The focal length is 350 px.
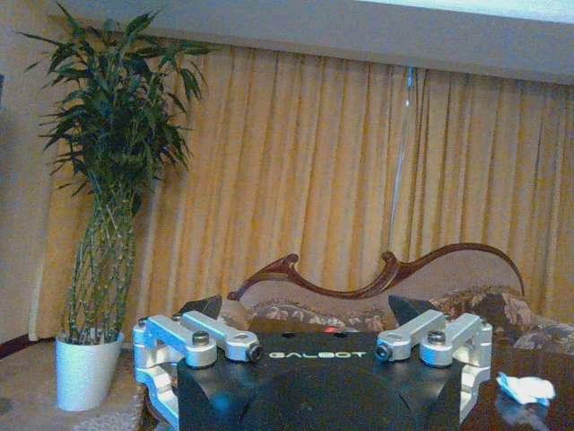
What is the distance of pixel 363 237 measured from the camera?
2.522 metres

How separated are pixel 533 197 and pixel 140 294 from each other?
2.947 metres

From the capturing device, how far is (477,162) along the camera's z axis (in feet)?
8.511

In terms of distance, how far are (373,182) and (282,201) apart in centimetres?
67.3

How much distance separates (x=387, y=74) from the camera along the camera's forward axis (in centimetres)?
258.9

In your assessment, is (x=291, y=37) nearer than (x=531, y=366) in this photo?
No

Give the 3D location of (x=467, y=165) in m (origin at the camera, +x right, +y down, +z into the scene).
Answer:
(1.321, -0.403, 2.594)

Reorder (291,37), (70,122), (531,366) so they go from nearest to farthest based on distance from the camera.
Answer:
(531,366)
(70,122)
(291,37)

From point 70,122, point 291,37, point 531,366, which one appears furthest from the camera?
point 291,37

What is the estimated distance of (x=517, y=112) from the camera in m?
2.603

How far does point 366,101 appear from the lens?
8.456 feet

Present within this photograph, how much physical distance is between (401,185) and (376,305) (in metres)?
1.019

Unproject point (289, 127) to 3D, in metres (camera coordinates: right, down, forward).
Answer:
(0.002, -0.671, 2.567)

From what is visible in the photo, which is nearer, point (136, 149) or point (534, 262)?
point (136, 149)

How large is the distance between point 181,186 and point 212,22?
43.27 inches

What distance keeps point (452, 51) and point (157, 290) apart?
2566 millimetres

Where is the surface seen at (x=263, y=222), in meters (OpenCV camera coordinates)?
(-0.185, 0.014, 2.546)

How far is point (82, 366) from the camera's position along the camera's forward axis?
1.739m

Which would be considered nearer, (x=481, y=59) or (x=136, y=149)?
(x=136, y=149)

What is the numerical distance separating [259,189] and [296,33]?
1050 mm

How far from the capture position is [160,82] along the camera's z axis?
2.042 m

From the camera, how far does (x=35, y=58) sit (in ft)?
7.368

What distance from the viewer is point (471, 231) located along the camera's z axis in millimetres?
2581
